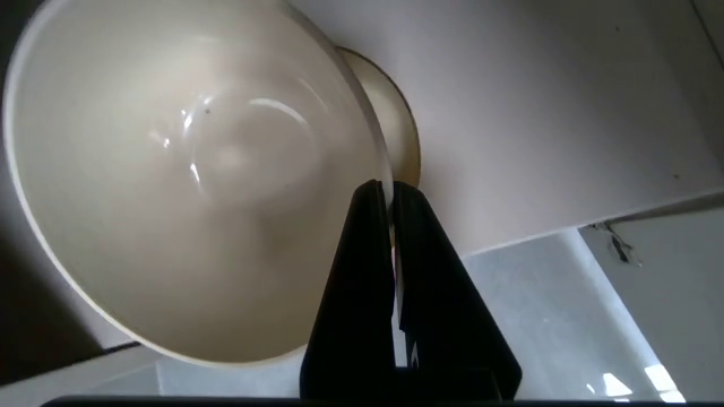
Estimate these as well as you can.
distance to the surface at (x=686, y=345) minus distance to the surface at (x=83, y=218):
14.4 centimeters
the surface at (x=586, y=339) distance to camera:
51.5 centimeters
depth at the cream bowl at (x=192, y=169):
18.4 centimeters
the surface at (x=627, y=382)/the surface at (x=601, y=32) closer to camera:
the surface at (x=601, y=32)
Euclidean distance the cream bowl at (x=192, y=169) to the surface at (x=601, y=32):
21.6 centimeters
